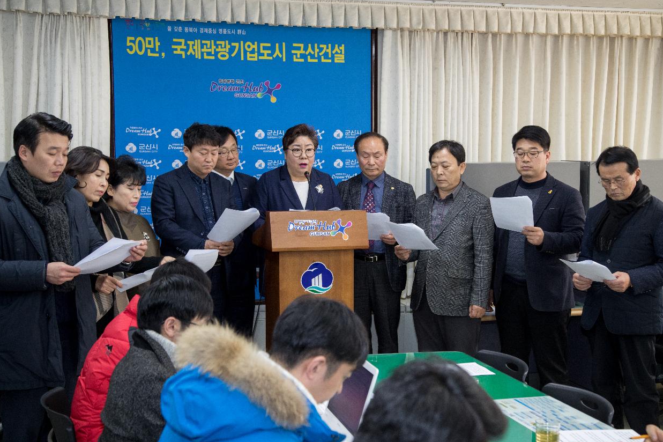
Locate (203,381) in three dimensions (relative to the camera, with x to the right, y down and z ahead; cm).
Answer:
(-25, 31, 120)

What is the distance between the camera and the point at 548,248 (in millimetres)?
3457

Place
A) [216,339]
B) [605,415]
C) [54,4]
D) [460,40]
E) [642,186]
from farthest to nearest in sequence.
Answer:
1. [460,40]
2. [54,4]
3. [642,186]
4. [605,415]
5. [216,339]

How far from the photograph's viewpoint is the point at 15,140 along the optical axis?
266 centimetres

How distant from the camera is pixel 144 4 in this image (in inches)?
201

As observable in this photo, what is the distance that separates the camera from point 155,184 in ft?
12.5

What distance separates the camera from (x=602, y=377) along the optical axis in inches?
128

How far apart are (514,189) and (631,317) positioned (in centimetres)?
107

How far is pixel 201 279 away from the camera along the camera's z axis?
215 cm

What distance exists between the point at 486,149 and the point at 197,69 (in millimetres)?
2845

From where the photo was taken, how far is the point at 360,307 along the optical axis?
391 cm

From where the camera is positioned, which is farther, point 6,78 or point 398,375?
point 6,78

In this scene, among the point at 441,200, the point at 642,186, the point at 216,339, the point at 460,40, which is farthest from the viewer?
the point at 460,40

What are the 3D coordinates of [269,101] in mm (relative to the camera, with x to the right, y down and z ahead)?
(-559, -1081, 5585)

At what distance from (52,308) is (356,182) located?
83.6 inches

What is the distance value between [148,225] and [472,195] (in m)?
1.98

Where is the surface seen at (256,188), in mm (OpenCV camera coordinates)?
(-476, -211, 3940)

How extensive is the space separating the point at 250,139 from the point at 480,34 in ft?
8.08

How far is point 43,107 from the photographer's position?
16.5 ft

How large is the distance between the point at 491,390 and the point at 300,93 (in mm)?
3806

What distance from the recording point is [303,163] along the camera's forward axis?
3.81 meters

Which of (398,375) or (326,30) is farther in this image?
(326,30)

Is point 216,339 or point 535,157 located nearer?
point 216,339
